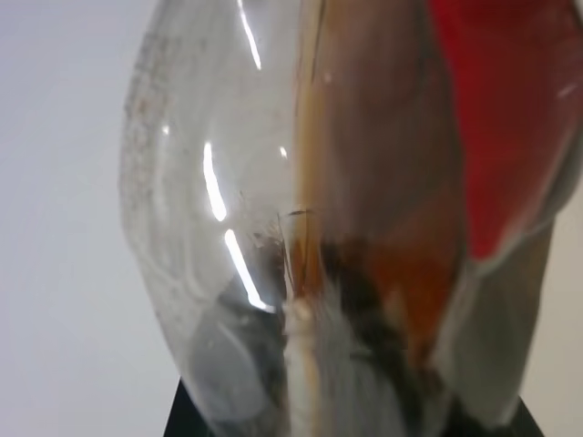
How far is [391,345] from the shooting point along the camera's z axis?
0.232 ft

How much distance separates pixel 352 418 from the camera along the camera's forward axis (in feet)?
0.24

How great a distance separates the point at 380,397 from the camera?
74 millimetres

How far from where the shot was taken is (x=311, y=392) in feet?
0.24

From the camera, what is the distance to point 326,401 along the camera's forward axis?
2.91 inches
